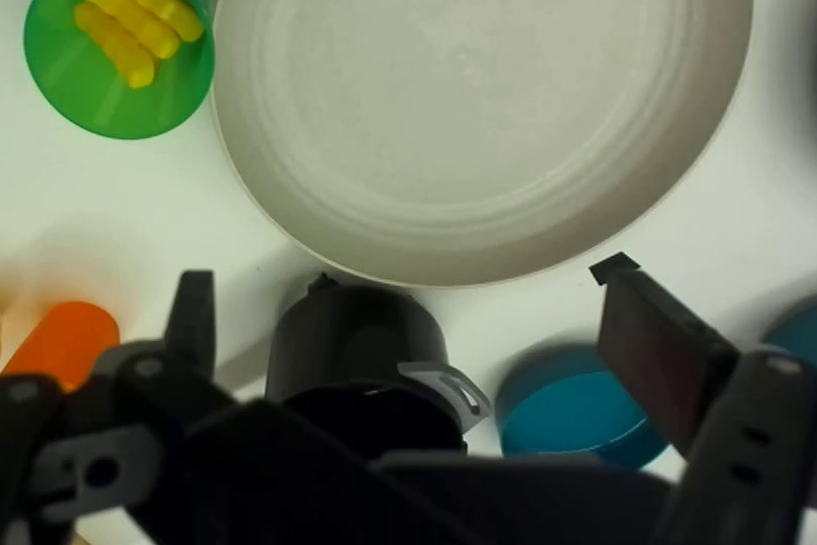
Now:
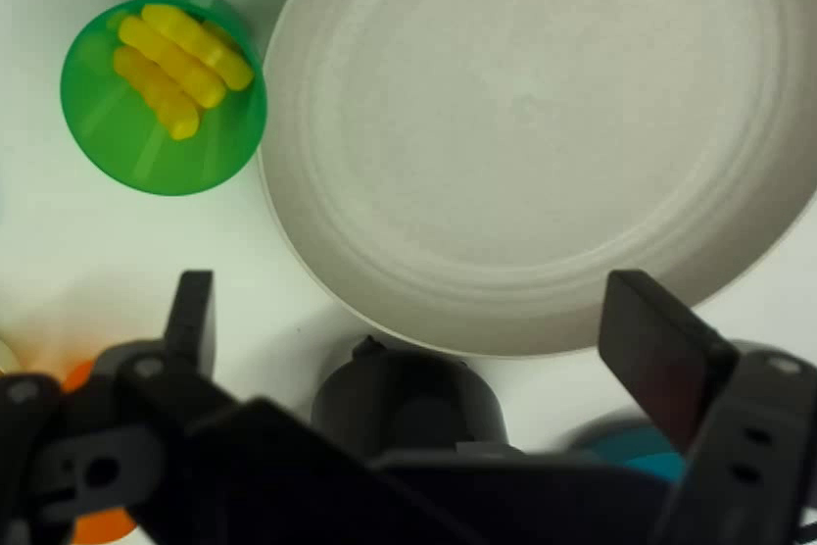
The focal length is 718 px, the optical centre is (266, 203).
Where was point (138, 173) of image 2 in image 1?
[100, 120]
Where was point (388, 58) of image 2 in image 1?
[332, 11]
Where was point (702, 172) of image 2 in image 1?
[621, 113]
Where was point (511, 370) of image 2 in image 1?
[451, 298]
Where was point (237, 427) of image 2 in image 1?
on the gripper
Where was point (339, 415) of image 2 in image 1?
[295, 345]
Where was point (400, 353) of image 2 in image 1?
[351, 287]
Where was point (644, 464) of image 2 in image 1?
[574, 383]
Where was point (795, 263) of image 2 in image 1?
[707, 196]
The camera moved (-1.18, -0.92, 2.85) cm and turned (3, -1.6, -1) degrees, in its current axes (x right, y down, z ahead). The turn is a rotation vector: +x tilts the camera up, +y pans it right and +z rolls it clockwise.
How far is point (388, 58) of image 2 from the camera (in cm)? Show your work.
In image 1: (332, 11)
Lens distortion: small
Without the rotation = (332, 11) rotated by (-3, 1.6, 1) degrees = (354, 52)
Parallax in x = 354 - 388 = -34 px
Pixels from centre = 354 - 266 = 88 px
Depth = (focal length · move right - pixels from centre · move ahead) / parallax = (718 · (-1.18) - 88 · 2.85) / (-34) = (-847.24 - 250.8) / (-34) = -1098.04 / (-34) = 32.3 cm
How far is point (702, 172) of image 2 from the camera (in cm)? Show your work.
In image 1: (621, 113)
Lens distortion: small
Without the rotation = (621, 113) rotated by (-3, 1.6, 1) degrees = (646, 156)
Parallax in x = 646 - 702 = -56 px
Pixels from centre = 646 - 266 = 380 px
Depth = (focal length · move right - pixels from centre · move ahead) / parallax = (718 · (-1.18) - 380 · 2.85) / (-56) = (-847.24 - 1083) / (-56) = -1930.24 / (-56) = 34.5 cm
